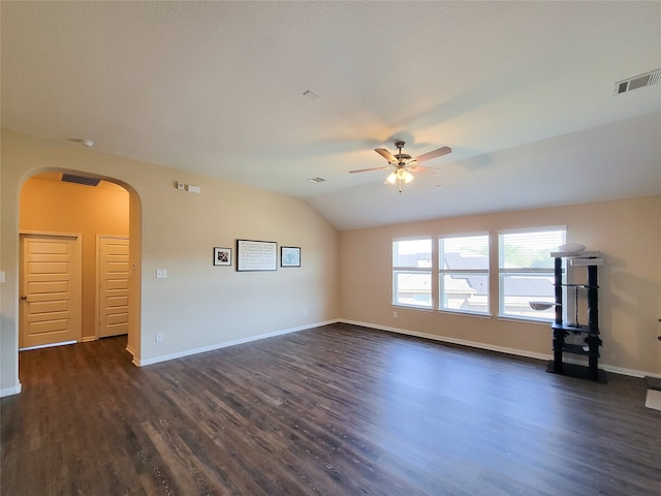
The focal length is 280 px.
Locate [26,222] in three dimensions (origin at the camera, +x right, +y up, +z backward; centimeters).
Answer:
(-526, 44, -484)

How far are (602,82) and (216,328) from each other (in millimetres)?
5657

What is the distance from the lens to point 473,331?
5.14m

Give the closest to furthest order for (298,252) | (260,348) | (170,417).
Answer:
(170,417), (260,348), (298,252)

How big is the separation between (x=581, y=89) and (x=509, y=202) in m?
2.47

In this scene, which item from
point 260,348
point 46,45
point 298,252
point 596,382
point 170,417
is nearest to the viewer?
point 46,45

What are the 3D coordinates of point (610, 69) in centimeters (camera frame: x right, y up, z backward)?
(213, 135, -212)

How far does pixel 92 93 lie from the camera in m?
2.45

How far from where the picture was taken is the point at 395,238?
634 cm

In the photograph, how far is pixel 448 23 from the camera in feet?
5.65

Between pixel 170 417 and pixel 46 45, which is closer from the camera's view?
pixel 46 45

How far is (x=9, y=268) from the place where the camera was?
3127mm

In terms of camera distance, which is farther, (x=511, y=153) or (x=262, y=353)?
(x=262, y=353)

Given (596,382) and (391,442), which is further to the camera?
(596,382)

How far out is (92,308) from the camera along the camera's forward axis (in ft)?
18.1

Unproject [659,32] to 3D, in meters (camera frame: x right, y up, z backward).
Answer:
(2.08, 1.36, -1.77)

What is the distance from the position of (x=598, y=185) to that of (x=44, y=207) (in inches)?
350

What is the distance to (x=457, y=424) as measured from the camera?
2602 mm

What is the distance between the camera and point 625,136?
306 cm

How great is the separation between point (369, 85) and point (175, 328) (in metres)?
4.32

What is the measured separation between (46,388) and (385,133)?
496 centimetres

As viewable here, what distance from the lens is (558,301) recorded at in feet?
13.5

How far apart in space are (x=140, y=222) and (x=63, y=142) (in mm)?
1243
